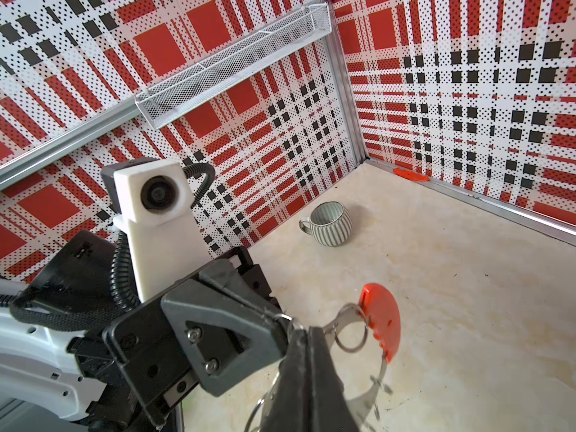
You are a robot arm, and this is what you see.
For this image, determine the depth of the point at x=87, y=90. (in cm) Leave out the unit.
50.6
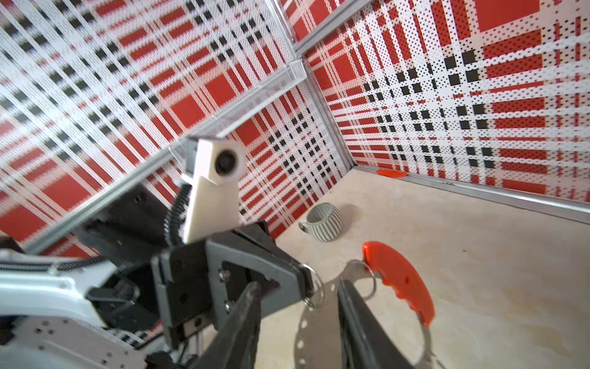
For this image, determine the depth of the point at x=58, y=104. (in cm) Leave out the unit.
51.0
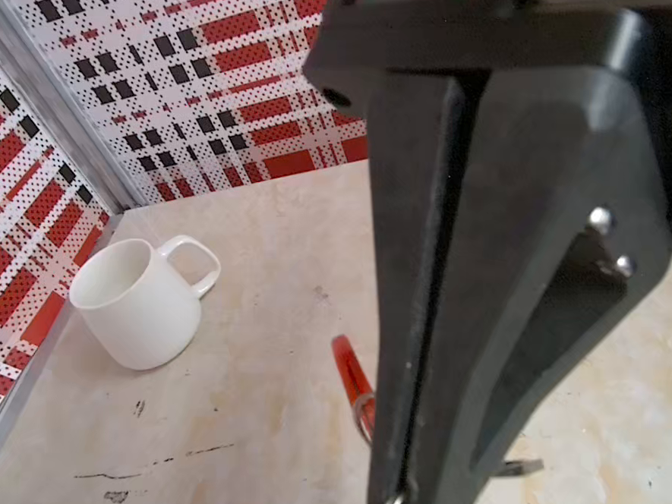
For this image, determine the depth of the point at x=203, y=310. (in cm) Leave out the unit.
53.6
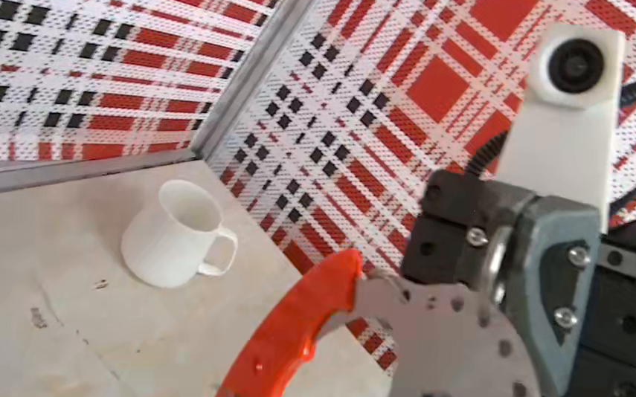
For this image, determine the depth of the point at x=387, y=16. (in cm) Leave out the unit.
73.2
